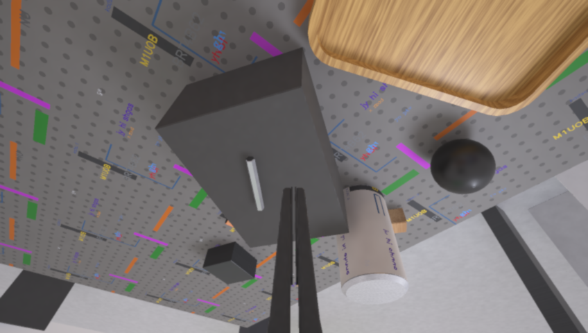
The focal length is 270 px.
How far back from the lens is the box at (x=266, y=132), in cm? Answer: 19.8cm
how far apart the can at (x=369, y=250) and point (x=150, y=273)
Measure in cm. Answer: 45.9cm
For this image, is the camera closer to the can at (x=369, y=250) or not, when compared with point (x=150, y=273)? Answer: yes
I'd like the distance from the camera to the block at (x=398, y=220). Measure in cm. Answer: 35.2cm
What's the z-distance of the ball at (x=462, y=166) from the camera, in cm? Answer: 25.0cm
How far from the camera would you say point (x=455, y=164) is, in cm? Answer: 25.3cm
